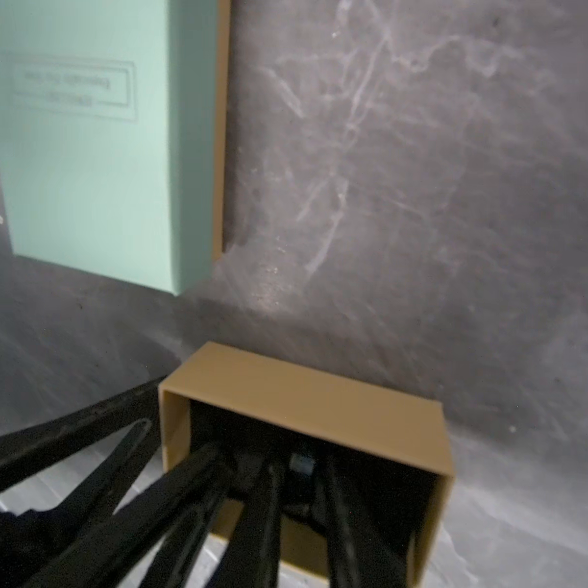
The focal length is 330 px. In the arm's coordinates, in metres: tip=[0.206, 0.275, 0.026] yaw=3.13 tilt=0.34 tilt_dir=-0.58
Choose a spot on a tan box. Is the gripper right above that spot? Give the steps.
Tan box: at (307, 406)
Spot straight below the gripper: (299, 465)
Offset right in the image ≈ 0.003 m
Offset up in the image ≈ 0.021 m
Image right, in the arm's axes = (cos(yaw), sin(yaw)) = (cos(3.13), sin(3.13)) = (-1.000, 0.012)
Image up, in the arm's axes = (-sin(yaw), cos(yaw)) = (-0.012, -1.000)
Move = offset right × image right + offset up × image up = 0.003 × (-1.000, 0.012) + 0.021 × (-0.012, -1.000) = (-0.003, -0.021) m
Target = tip + move = (0.206, 0.275) + (-0.003, -0.021) = (0.203, 0.254) m
Length of the move = √((-0.003)² + (-0.021)²) = 0.021 m
Lined up (within 0.02 m)? 0.021 ≥ 0.02, so no
